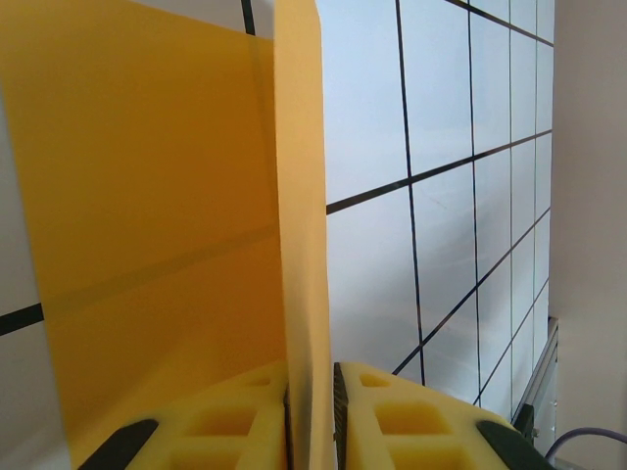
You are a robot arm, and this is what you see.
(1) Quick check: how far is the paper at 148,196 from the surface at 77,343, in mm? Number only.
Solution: 39
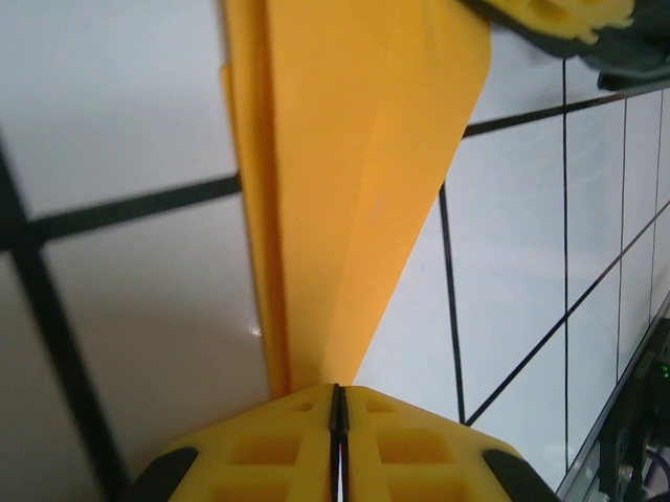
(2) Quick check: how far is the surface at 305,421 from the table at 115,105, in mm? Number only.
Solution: 60
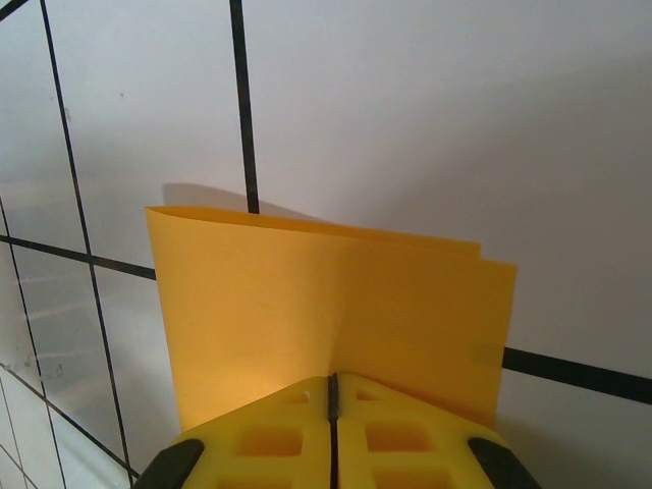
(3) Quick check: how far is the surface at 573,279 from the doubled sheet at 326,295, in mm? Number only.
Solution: 47
